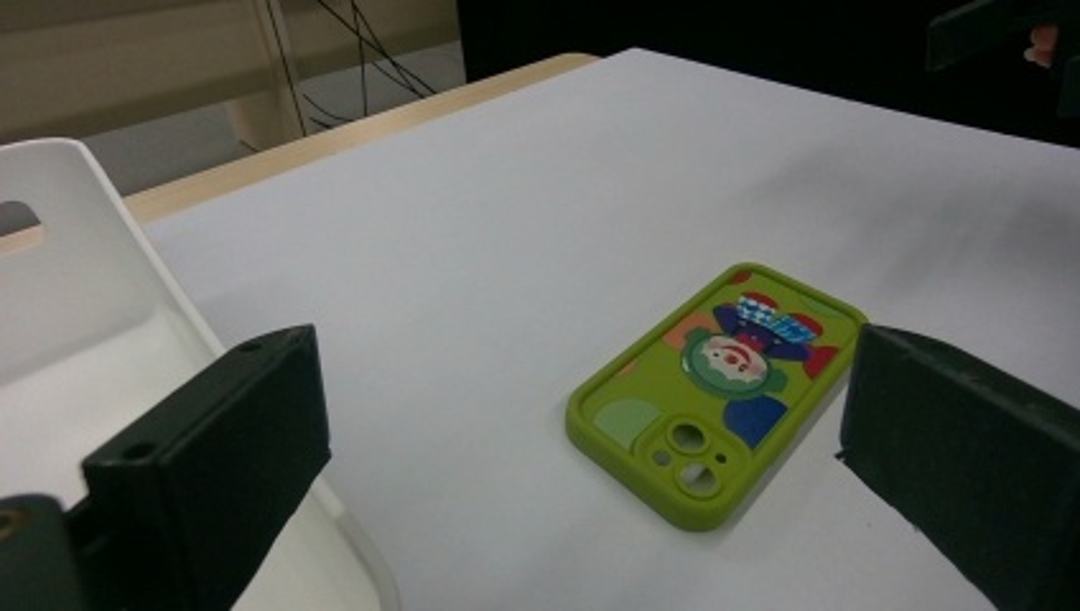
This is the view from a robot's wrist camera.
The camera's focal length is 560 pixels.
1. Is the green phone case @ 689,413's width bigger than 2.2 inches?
Yes.
